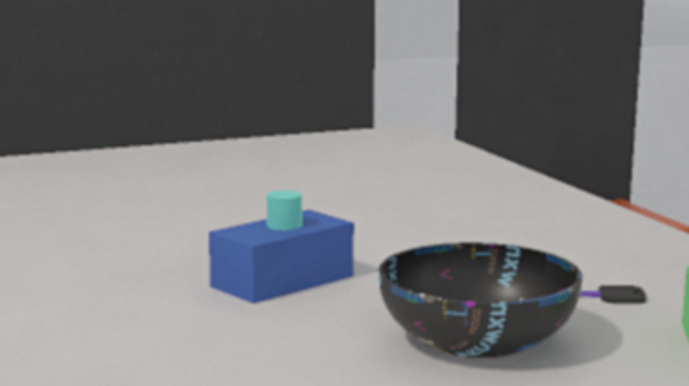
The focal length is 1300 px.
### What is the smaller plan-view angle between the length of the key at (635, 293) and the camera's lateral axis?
3 degrees.

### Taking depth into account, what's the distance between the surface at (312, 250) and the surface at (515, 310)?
0.165 m.

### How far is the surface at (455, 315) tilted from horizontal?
82 degrees.

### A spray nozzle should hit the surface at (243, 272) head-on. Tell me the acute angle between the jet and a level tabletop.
0 degrees.

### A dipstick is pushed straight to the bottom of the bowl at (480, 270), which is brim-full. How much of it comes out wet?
0.034 m.

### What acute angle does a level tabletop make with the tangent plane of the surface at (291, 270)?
90 degrees.

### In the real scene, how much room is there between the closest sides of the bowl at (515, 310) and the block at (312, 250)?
0.068 m.

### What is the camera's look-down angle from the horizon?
14 degrees.

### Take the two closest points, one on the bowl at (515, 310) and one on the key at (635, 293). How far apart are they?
0.040 m.

